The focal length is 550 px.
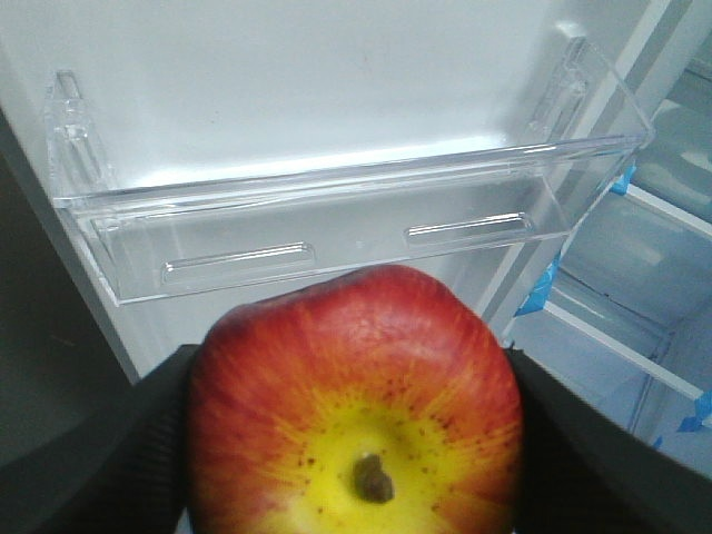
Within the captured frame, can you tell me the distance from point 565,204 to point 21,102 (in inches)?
12.22

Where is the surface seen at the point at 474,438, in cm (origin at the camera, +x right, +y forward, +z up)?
(2.0, 9.3, -3.2)

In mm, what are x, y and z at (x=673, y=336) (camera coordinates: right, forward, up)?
(697, 1216, -191)

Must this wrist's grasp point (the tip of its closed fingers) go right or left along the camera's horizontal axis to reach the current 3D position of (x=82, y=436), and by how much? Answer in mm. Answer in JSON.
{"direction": "left", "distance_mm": 41}

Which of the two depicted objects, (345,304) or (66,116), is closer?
(345,304)

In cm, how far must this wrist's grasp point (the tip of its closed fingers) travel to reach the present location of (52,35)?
20.5

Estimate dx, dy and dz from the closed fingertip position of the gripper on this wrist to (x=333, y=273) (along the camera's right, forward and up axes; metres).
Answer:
(-0.013, 0.196, 0.016)

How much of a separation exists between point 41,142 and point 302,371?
0.219 m

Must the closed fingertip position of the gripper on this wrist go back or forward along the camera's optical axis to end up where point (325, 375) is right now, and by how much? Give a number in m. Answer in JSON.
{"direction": "back", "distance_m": 0.030}

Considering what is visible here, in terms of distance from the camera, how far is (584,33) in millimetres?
324

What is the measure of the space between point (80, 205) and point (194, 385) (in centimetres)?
14.9

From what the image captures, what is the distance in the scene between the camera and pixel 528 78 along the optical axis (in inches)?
14.04

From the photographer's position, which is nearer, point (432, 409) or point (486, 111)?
point (432, 409)

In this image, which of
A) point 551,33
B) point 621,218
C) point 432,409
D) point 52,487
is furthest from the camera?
point 621,218

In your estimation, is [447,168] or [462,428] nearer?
[462,428]

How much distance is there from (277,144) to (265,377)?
0.265 m

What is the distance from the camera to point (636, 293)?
1.250m

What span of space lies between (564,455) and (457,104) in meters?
0.305

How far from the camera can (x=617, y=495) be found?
7.1 cm

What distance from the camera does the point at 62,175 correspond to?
23.5 centimetres

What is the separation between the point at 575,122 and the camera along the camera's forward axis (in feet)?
1.156

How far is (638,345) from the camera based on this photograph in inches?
48.82

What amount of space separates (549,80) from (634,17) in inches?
2.30

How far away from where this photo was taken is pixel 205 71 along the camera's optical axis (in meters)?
0.285

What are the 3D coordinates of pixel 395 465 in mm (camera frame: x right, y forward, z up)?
(5, 73, -29)

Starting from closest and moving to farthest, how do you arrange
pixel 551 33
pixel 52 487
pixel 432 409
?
pixel 52 487 → pixel 432 409 → pixel 551 33

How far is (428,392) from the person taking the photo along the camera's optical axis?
92mm
